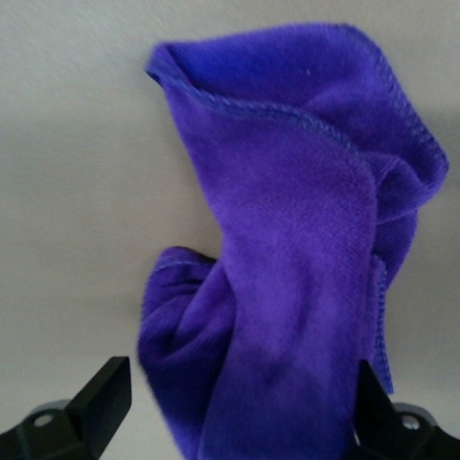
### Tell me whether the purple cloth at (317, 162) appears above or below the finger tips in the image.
above

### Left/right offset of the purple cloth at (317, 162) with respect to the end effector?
2.7 centimetres right

